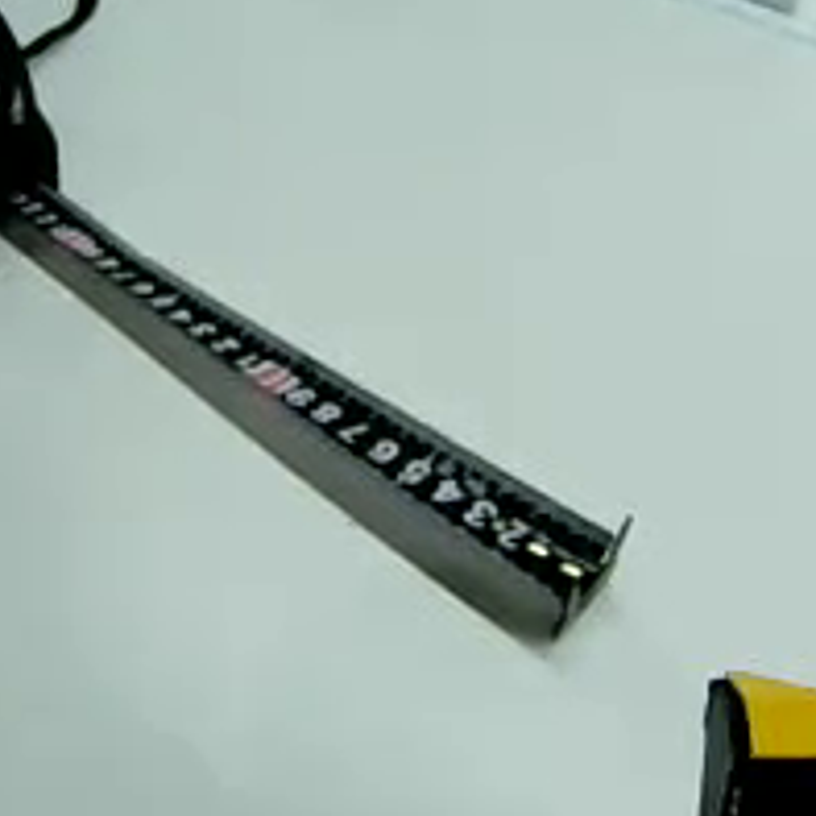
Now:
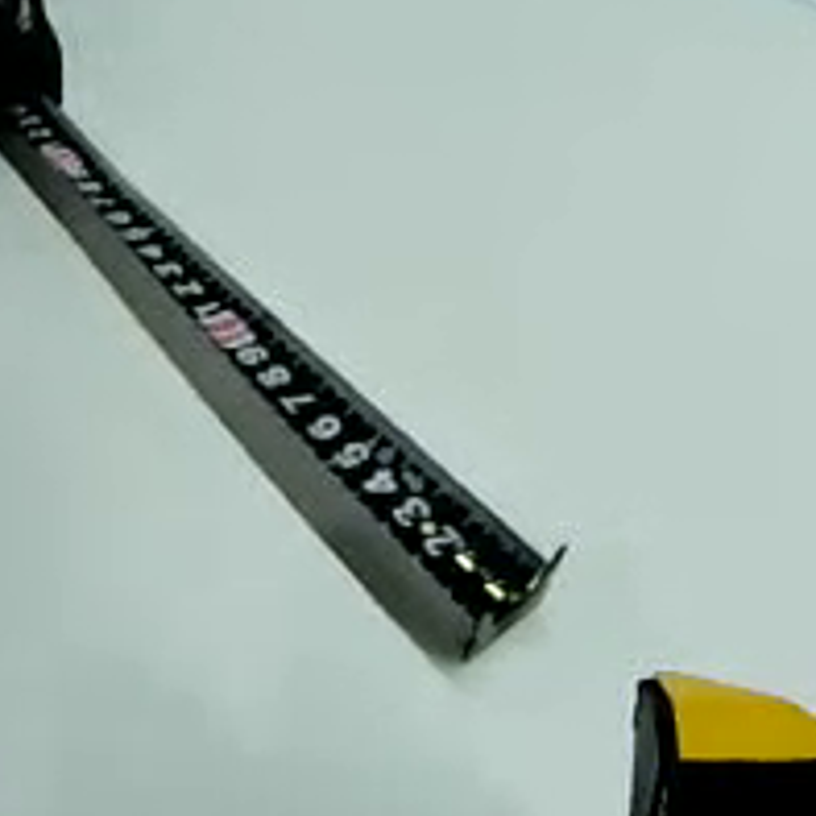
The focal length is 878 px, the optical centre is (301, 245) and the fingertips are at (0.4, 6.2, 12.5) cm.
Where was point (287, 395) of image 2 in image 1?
[343, 428]
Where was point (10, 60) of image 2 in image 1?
[7, 151]
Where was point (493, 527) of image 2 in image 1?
[558, 514]
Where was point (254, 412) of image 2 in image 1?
[315, 449]
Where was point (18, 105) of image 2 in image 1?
[19, 194]
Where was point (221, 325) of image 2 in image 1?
[266, 373]
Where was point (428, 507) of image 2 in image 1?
[495, 507]
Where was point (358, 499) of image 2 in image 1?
[432, 510]
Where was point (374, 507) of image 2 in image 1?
[448, 514]
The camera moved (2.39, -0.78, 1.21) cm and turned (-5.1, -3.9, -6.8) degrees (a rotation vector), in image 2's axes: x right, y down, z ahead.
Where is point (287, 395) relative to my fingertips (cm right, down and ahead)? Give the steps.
In image 1: (343, 428)
Lens distortion: small
With the camera's turn undone = (343, 428) rotated by (5.1, 3.9, 6.8) degrees = (385, 356)
Disparity in x = 385 - 287 = 98 px
Pixels from centre = 385 - 301 = 84 px
Depth = (focal length * move right - pixels from centre * move ahead) / disparity = (878 * 2.39 - 84 * 1.21) / 98 = (2098.42 - 101.64) / 98 = 1996.78 / 98 = 20.4 cm
Right of the camera = (x - centre x) * depth / focal length = (287 - 301) * 20.4 / 878 = -0.3 cm
Down from the camera = (y - centre y) * depth / focal length = (395 - 245) * 20.4 / 878 = 3.5 cm
Offset = (right, down, depth) - fingertips = (-0.3, 3.5, 20.4) - (0.4, 6.2, 12.5) = (-0.7, -2.7, 7.9) cm
Is that point where the fingertips would close? no
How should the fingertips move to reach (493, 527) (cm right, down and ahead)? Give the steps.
In image 1: (558, 514)
Lens distortion: large, but it mostly cancels out here
With the camera's turn undone = (558, 514) rotated by (5.1, 3.9, 6.8) degrees = (588, 467)
Disparity in x = 588 - 493 = 95 px
Pixels from centre = 588 - 301 = 287 px
Depth = (focal length * move right - pixels from centre * move ahead) / disparity = (878 * 2.39 - 287 * 1.21) / 95 = (2098.42 - 347.27) / 95 = 1751.15 / 95 = 18.4 cm
Right of the camera ~ 4.2 cm
Down from the camera ~ 6.2 cm
Offset = (right, down, depth) - fingertips = (4.2, 6.2, 18.4) - (0.4, 6.2, 12.5) = (3.8, 0.0, 5.9) cm
Is that point where the fingertips would close? no
